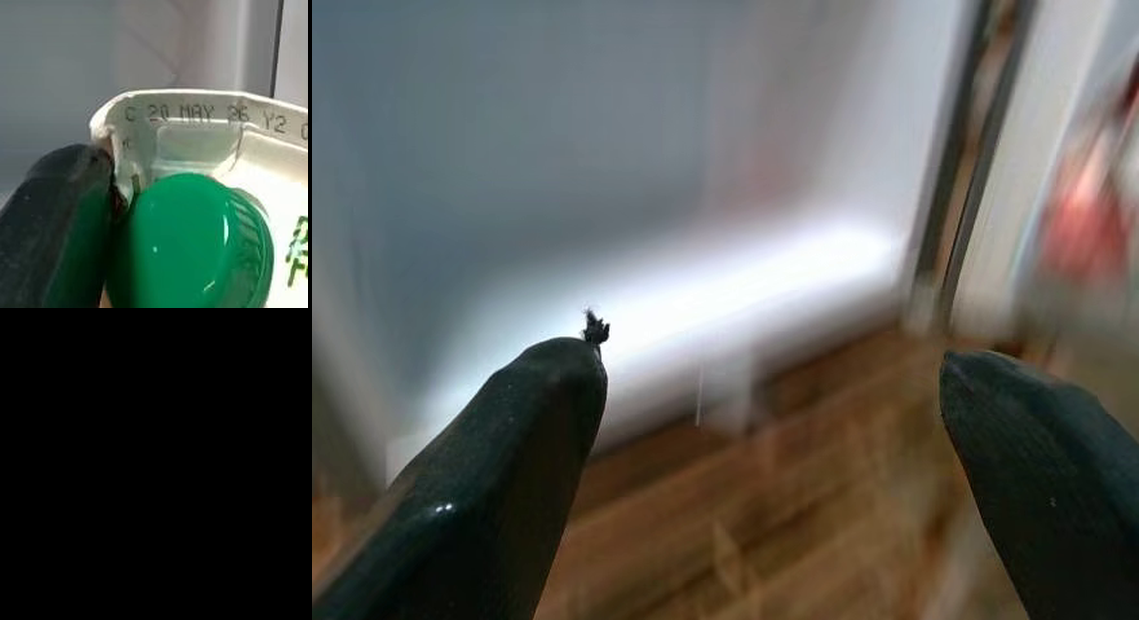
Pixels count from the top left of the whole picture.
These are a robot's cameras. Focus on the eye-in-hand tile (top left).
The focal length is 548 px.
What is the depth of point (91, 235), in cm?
8.1
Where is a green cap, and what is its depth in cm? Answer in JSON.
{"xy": [187, 261], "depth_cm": 8.5}
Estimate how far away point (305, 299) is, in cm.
8.9
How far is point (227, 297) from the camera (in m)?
0.082
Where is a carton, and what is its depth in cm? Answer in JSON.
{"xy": [303, 285], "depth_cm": 9.0}
